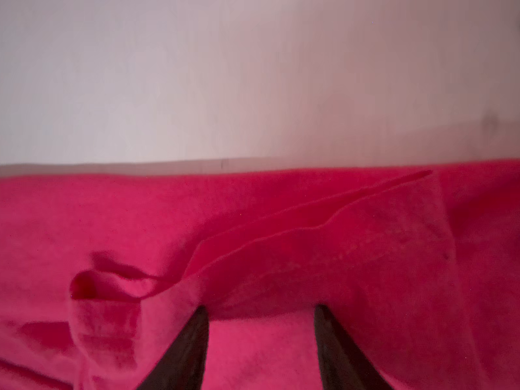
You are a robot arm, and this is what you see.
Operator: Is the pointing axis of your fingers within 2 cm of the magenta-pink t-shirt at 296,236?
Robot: No
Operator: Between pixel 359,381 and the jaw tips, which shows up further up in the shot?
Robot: The jaw tips
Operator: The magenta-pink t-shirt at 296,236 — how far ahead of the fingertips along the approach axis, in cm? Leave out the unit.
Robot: 1
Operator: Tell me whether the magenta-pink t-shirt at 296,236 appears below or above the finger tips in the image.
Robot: Above
